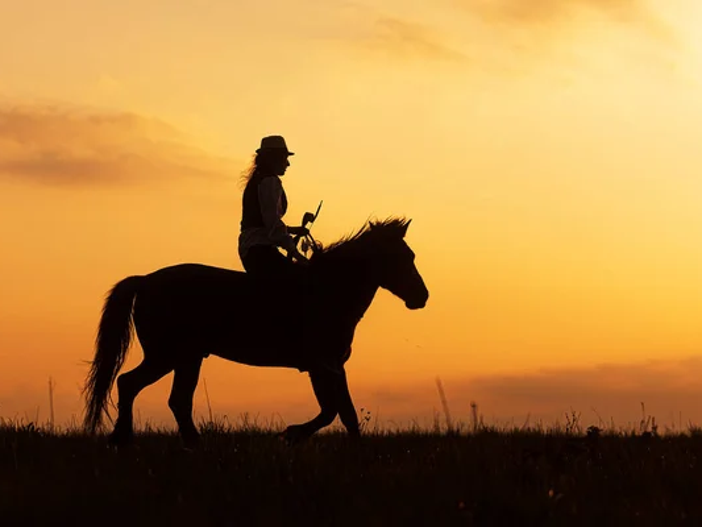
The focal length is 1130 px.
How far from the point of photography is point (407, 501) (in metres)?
7.86

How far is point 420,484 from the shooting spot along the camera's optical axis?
27.9 ft

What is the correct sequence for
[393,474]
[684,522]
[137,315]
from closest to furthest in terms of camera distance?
[684,522] → [393,474] → [137,315]

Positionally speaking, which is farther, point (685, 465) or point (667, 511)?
point (685, 465)

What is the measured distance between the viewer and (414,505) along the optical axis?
7.67 meters

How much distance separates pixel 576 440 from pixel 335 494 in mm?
4326

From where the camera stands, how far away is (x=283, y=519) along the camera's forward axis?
7256 mm

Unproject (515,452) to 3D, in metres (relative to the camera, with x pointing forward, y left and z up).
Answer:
(10.62, -1.55, -1.78)

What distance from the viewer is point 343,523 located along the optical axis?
7.14m

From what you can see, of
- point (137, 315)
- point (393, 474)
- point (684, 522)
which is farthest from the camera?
point (137, 315)

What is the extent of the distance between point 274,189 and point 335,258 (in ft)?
3.62

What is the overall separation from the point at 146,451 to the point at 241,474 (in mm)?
2306

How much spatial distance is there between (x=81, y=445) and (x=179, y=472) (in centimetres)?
254

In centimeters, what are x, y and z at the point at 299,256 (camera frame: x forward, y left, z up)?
(1240, 57, 8)

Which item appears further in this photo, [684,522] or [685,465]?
[685,465]

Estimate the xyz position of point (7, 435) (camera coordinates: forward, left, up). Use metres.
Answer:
(11.81, 3.60, -1.80)

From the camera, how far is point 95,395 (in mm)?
12246

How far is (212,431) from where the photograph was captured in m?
12.8

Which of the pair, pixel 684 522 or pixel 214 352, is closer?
pixel 684 522

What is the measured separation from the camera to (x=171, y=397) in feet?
40.1

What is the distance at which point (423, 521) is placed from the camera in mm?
7260

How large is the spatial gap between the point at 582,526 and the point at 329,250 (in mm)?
5942

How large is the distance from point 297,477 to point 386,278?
14.6 feet
